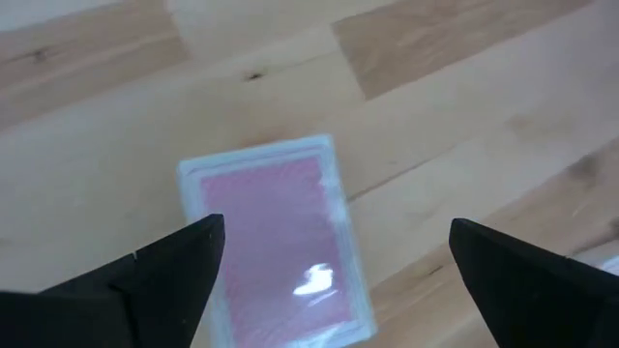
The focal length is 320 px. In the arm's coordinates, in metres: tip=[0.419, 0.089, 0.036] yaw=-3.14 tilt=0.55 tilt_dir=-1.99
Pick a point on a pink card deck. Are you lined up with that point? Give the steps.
Pink card deck: at (276, 246)
Spot straight below the gripper: (306, 226)
Gap right in the picture ~ -0.015 m
Gap up in the picture ~ -0.009 m
Picture right, in the arm's axes = (cos(yaw), sin(yaw)) = (cos(-3.14), sin(-3.14)) = (-1.000, -0.002)
Picture up, in the arm's axes = (-sin(yaw), cos(yaw)) = (0.002, -1.000)
Move = gap right * picture right + gap up * picture up = -0.015 * (-1.000, -0.002) + (-0.009) * (0.002, -1.000) = (0.015, 0.009) m
New position = tip + move = (0.419, 0.089) + (0.015, 0.009) = (0.434, 0.098) m
Length of the move = sqrt(0.015**2 + 0.009**2) = 0.017 m
Lined up (within 0.02 m)? 0.017 < 0.02, so yes
